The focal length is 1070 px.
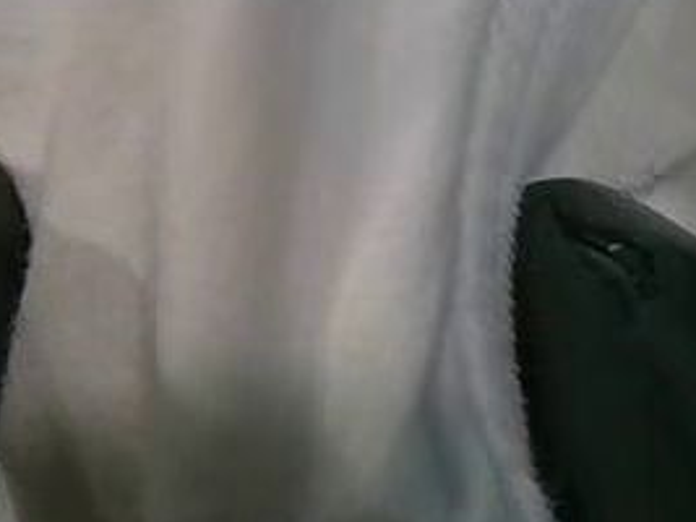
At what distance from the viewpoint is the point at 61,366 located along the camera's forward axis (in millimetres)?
83

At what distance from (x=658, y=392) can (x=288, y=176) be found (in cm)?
2.9

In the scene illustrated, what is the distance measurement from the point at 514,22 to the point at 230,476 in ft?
0.144

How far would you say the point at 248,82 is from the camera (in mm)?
78

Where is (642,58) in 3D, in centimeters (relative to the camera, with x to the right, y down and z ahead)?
(3.0, -2.1, 11.6)

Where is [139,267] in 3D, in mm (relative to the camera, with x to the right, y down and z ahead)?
(-16, 1, 81)

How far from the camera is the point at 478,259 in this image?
86 mm

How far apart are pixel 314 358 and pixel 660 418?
23mm

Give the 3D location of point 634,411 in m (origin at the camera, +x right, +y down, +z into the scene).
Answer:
(0.019, 0.010, 0.078)

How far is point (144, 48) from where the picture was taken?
0.080m

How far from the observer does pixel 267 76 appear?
0.079m

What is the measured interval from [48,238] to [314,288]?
0.072 ft

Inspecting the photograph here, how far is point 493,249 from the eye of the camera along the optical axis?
3.47 inches

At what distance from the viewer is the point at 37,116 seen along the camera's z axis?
88mm

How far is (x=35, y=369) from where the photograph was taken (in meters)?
0.084

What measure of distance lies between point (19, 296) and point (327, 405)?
27 mm

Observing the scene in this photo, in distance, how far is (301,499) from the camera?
0.079 meters
